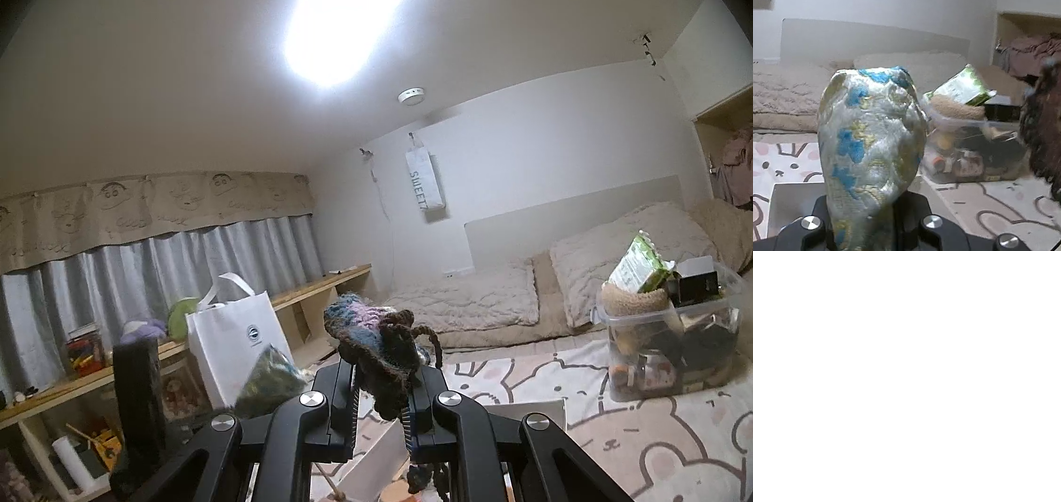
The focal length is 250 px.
distance from camera to the spot at pixel (x=755, y=105):
77.4 cm
further back: the spot at pixel (x=1023, y=133) or the spot at pixel (x=949, y=51):
the spot at pixel (x=949, y=51)
spatial distance the spot at pixel (x=755, y=105) to the spot at pixel (x=830, y=165):
86.6 cm
farther from lens, the spot at pixel (x=968, y=139) or the spot at pixel (x=830, y=165):
the spot at pixel (x=968, y=139)
the spot at pixel (x=834, y=32) camera distance:
119.5 cm
direct distance the spot at pixel (x=1023, y=133)–the spot at pixel (x=834, y=32):
123.2 cm
sensor-to-spot at pixel (x=824, y=28) distance:
116.5 cm
